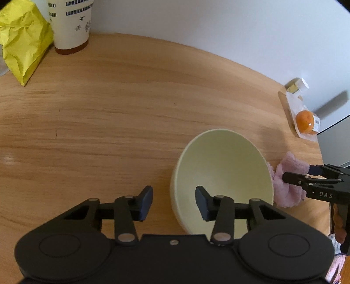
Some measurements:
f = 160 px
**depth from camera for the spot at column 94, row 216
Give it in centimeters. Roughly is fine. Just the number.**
7

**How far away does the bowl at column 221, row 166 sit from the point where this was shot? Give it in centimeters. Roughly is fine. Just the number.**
18

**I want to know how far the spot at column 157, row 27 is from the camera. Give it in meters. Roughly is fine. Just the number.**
0.26

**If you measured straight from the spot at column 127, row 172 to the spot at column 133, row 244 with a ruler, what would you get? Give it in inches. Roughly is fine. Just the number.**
5

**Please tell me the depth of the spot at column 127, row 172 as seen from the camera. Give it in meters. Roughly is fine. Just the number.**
0.18

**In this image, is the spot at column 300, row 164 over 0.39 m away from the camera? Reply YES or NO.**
NO

